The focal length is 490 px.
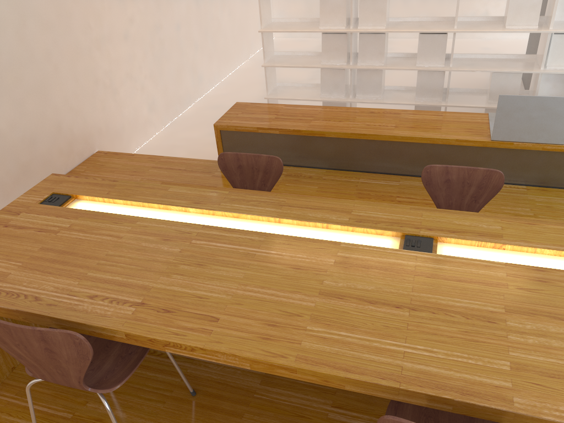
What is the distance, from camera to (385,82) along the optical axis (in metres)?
6.46

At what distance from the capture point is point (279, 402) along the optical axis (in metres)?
1.80

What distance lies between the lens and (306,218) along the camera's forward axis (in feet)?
5.66

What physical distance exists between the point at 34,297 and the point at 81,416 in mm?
606

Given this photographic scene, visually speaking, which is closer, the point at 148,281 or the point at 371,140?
the point at 148,281

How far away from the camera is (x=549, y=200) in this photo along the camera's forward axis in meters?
3.35

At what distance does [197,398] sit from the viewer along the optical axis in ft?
6.04

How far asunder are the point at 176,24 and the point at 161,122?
46.1 inches

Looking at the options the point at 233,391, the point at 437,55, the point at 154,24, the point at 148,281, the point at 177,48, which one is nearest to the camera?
the point at 148,281

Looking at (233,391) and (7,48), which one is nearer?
(233,391)

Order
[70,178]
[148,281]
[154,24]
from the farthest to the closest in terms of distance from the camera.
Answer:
[154,24]
[70,178]
[148,281]

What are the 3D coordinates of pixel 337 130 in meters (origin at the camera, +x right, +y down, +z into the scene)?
(0.43, -0.63, 3.77)

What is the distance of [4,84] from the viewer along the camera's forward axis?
11.6 ft

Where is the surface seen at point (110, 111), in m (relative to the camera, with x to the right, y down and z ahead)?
(-1.65, -0.96, 4.70)

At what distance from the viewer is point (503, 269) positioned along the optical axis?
1.43 m

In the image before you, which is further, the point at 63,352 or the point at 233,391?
the point at 233,391

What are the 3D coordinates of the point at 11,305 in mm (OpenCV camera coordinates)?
(-801, 279, 1445)

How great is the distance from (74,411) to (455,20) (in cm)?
402

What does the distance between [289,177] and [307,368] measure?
2789 mm

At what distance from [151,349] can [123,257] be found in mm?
626

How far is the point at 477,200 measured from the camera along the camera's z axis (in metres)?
2.46

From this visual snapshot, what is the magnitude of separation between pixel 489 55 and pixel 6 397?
177 inches

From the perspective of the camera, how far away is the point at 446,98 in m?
4.54
